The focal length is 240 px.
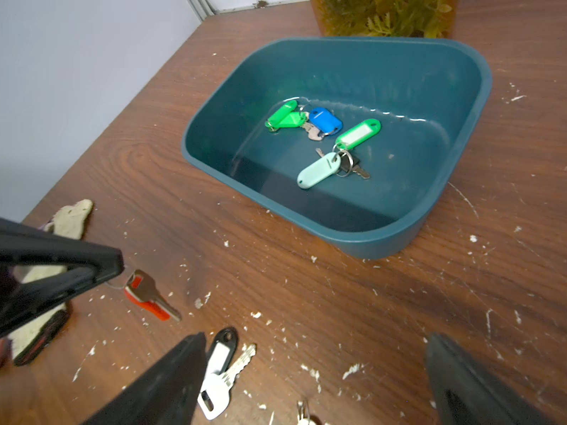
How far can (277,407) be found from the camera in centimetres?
16.8

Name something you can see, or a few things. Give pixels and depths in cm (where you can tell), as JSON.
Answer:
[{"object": "red-tagged key", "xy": [146, 294]}, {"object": "black-tagged key", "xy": [222, 362], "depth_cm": 19.7}, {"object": "dark-teal storage box", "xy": [360, 242], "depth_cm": 13.1}, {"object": "blue tag", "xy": [325, 119], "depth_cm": 26.6}, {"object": "beige glove", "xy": [69, 216], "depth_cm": 40.7}, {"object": "pale tag", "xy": [318, 170], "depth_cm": 24.0}]

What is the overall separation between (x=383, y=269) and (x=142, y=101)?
1.995 feet

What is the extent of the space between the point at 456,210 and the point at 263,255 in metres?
0.168

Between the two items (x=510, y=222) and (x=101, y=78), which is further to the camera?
(x=101, y=78)

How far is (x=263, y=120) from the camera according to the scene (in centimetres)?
31.2

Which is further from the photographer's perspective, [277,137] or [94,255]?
[277,137]

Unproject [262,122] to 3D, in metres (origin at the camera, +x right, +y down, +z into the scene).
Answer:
(-0.026, -0.109, 0.312)

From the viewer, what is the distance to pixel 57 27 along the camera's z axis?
1.581 ft

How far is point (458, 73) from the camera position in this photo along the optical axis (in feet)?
0.547

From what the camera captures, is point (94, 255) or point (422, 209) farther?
point (94, 255)

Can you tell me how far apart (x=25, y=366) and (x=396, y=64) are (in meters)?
0.488

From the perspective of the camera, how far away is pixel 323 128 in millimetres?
263

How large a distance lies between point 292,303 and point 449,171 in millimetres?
144

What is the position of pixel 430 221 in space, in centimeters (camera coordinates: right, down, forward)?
(11.6, 0.6, 18.0)

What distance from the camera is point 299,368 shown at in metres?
0.173

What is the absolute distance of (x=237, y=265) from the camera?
0.781 feet

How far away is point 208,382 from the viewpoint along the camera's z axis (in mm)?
194
